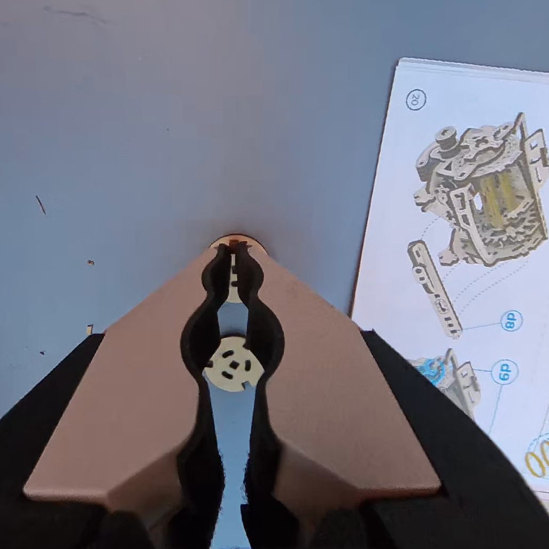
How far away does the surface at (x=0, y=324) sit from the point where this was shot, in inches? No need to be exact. In this image, the depth of the surface at (x=0, y=324) is roughly 6 in.
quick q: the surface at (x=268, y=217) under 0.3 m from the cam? yes
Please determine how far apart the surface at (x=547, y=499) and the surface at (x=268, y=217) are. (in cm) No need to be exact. The surface at (x=547, y=499) and the surface at (x=268, y=217) are 17 cm apart.
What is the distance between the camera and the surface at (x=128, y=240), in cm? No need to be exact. The surface at (x=128, y=240) appears at a camera distance of 16 cm.
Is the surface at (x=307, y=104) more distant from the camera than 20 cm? no
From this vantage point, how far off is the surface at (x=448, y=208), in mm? The estimated depth of the surface at (x=448, y=208) from the camera is 160 mm.
